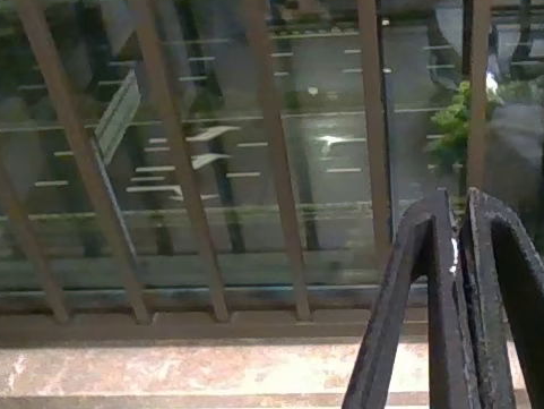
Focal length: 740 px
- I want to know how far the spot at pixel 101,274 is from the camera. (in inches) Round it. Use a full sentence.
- From the lens, the spot at pixel 101,274 is about 47 inches away.
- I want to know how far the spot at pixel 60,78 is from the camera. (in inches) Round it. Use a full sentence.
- From the lens, the spot at pixel 60,78 is about 38 inches away.
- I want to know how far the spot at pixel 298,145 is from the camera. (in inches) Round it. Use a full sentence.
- From the lens, the spot at pixel 298,145 is about 39 inches away.
